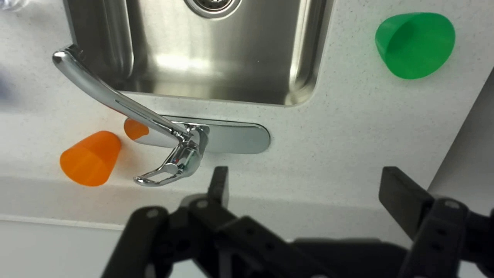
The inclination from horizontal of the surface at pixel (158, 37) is 4°.
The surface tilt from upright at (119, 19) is 45°.
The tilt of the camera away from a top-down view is 31°.
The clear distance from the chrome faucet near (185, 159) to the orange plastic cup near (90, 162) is 10.8 centimetres.
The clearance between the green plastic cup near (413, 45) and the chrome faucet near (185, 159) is 27.7 centimetres.
